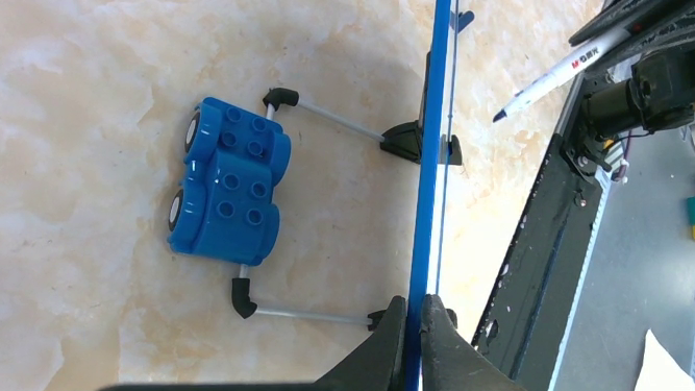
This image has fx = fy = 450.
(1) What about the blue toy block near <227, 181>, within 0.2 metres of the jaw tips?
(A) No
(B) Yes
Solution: B
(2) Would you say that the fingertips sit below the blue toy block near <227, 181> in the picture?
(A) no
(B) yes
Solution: B
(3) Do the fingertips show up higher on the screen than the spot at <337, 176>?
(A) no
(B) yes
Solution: A
